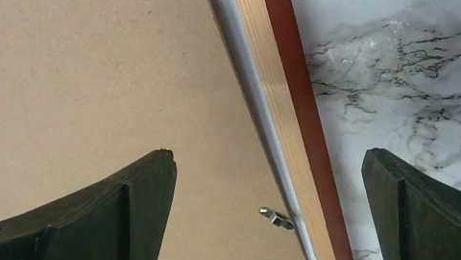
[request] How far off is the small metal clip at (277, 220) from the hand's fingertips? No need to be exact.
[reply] Roughly 10 cm.
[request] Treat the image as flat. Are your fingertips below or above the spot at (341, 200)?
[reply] Above.
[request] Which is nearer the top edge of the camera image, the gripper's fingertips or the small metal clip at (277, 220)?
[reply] The gripper's fingertips.
